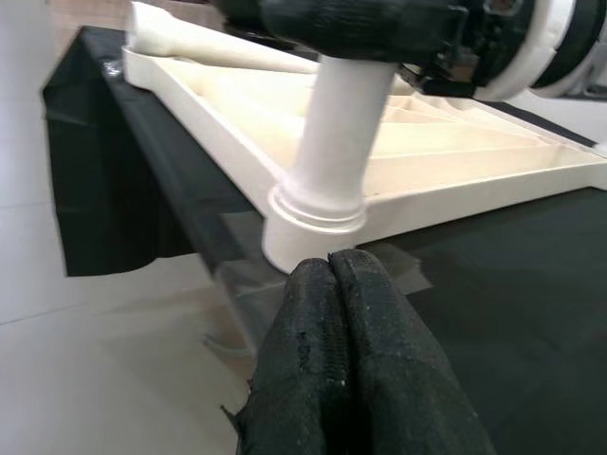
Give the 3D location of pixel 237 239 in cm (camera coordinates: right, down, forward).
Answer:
(-4.4, 0.6, 24.1)

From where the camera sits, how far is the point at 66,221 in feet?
2.632

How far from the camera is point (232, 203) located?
274 mm

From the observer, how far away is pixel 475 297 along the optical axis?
238mm

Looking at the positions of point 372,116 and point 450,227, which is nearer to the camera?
point 372,116

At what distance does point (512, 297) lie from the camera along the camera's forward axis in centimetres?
24.6

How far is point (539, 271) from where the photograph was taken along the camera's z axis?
10.92 inches

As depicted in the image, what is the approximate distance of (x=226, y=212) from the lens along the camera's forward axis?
0.863 feet

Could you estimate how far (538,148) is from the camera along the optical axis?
1.429 ft

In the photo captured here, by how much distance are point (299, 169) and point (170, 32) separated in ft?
1.045

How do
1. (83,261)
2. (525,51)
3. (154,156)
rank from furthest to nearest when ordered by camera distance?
(83,261) → (154,156) → (525,51)

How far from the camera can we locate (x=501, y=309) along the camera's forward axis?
233mm

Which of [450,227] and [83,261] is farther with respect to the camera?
[83,261]

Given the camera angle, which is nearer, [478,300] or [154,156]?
[478,300]

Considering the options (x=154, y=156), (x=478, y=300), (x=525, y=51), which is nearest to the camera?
(x=525, y=51)

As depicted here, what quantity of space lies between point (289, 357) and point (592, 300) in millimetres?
278

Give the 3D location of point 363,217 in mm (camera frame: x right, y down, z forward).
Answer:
(31, -7, 216)

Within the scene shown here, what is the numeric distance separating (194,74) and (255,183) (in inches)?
9.12

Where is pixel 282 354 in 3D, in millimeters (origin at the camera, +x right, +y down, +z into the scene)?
(-4, 20, 62)

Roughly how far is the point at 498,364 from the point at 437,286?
0.055 m

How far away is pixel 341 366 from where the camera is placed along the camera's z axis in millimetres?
61

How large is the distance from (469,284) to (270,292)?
0.128 m

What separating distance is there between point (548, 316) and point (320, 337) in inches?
8.98
